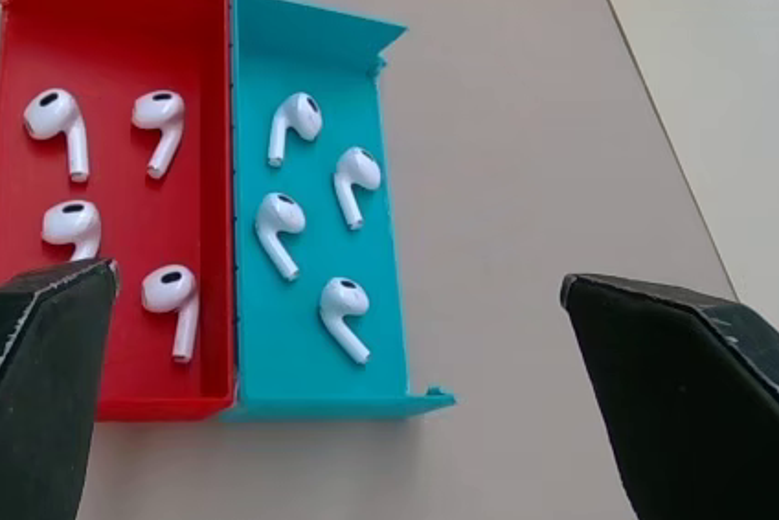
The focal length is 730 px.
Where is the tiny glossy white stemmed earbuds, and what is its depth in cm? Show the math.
Location: (168, 129)
Opposite edges: (158, 90), (158, 179)
Size in the image = 179 - 90 = 89 px
Physical size ≈ 3.2 cm
Distance from the camera = focal length · physical size / size in the image = 730 · 3.2 / 89 = 26.2 cm
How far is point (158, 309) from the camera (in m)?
0.23
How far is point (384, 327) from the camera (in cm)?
26.5
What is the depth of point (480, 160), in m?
0.32
